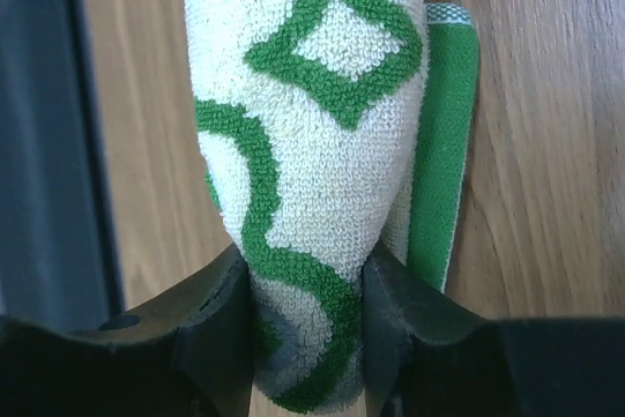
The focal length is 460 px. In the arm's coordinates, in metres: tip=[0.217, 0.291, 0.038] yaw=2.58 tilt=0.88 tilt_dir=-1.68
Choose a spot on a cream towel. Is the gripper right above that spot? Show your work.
Cream towel: pixel (302, 128)
Spot straight below the gripper: (329, 229)
Offset right in the image ≈ 0.021 m, after correcting for the viewing angle (in raw pixels, the point is left of the landing spot)
Offset up in the image ≈ 0.034 m
Image right, in the arm's axes = (cos(yaw), sin(yaw)) = (cos(2.58), sin(2.58)) = (-0.846, 0.533)
Image up, in the arm's axes = (-sin(yaw), cos(yaw)) = (-0.533, -0.846)
Move = offset right × image right + offset up × image up = 0.021 × (-0.846, 0.533) + 0.034 × (-0.533, -0.846) = (-0.036, -0.018) m
Goal = tip + move = (0.217, 0.291) + (-0.036, -0.018) = (0.181, 0.273) m
Distance to move = √((-0.036)² + (-0.018)²) = 0.040 m
Lined up (within 0.02 m)? 0.040 ≥ 0.02, so no
